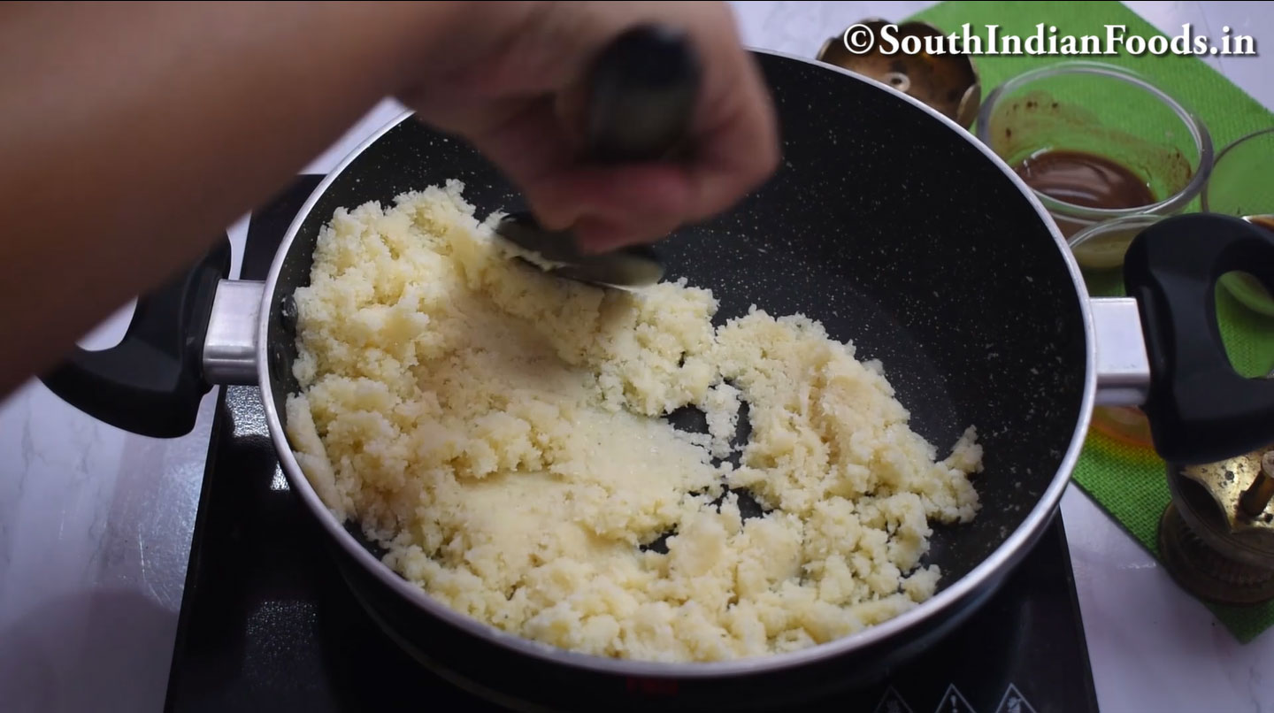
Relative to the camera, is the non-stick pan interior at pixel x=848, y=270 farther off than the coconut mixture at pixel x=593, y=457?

Yes

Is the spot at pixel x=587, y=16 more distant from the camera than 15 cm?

Yes

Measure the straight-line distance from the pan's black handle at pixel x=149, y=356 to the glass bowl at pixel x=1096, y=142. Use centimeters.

Approximately 35.5 cm

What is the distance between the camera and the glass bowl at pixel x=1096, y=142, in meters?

Approximately 0.488 m

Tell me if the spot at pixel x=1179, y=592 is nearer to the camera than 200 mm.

No

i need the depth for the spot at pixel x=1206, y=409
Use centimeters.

Approximately 33.0 cm

